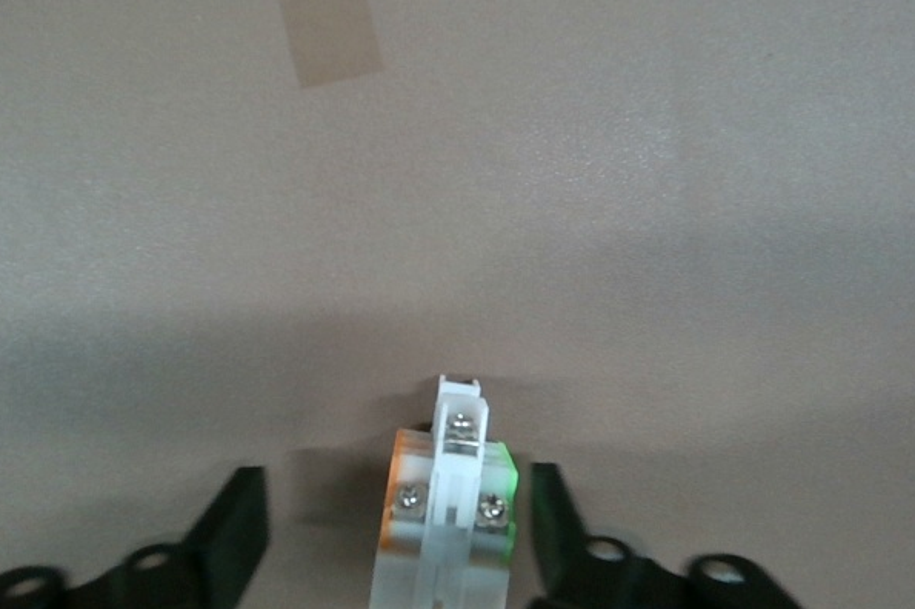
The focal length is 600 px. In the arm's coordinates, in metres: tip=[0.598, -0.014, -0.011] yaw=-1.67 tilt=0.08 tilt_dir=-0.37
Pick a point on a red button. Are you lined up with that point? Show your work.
Red button: at (446, 535)
Where the gripper would land: (399, 490)
Gap right in the image ≈ 0.012 m
Gap up in the image ≈ 0.001 m
Image right, in the arm's axes = (cos(yaw), sin(yaw)) = (cos(-1.67), sin(-1.67)) = (-0.099, -0.995)
Image up, in the arm's axes = (-sin(yaw), cos(yaw)) = (0.995, -0.099)
Move = gap right × image right + gap up × image up = 0.012 × (-0.099, -0.995) + 0.001 × (0.995, -0.099) = (0.000, -0.012) m
Target = tip + move = (0.598, -0.014) + (0.000, -0.012) = (0.598, -0.026) m
Length of the move = √(0.000² + (-0.012)²) = 0.012 m
Lined up (within 0.02 m)? 0.012 < 0.02, so yes
